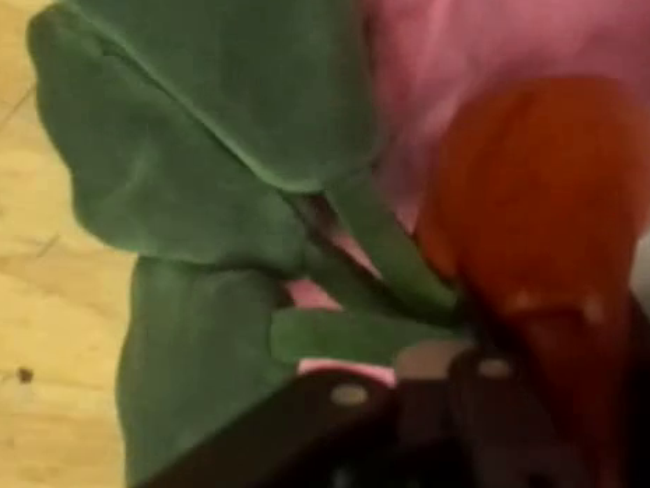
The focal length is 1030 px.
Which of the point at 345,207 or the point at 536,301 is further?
the point at 345,207

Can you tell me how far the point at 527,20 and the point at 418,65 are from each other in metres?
0.025

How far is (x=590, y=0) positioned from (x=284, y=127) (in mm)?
65

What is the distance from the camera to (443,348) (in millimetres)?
148

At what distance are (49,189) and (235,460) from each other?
166 mm

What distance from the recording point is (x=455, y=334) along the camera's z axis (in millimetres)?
158

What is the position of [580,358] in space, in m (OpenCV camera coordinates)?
(0.033, 0.015, 0.131)

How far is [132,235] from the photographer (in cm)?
21.2

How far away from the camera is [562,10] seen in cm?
19.9

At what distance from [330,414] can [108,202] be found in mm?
110

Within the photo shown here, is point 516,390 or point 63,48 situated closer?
point 516,390

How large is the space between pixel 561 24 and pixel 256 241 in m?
0.074

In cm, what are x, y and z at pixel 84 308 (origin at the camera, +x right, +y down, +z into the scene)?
(-6.5, 1.7, 28.1)

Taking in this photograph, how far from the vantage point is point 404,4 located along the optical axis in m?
0.208

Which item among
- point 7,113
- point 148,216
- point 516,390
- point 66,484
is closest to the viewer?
point 516,390

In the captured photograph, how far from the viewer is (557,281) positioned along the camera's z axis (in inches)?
5.37

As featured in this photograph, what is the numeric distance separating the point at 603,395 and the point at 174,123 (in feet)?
0.352

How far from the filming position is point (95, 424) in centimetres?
30.6

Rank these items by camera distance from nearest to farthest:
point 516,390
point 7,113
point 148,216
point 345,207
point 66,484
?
1. point 516,390
2. point 345,207
3. point 148,216
4. point 7,113
5. point 66,484

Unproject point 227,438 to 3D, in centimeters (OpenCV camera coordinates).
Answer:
(-1.1, 2.1, 11.4)

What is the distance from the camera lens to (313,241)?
0.644 ft

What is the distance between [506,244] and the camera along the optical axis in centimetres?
14.3
